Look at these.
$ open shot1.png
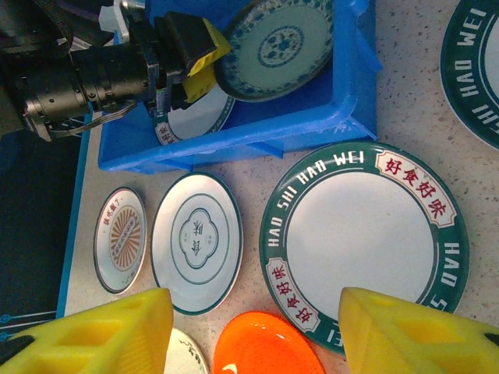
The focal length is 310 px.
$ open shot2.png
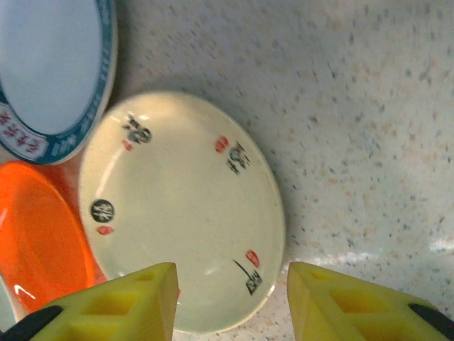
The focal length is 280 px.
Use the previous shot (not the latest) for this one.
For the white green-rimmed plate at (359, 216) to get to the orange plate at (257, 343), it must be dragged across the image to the left.
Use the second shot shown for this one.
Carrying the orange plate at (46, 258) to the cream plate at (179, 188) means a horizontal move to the right in the frame.
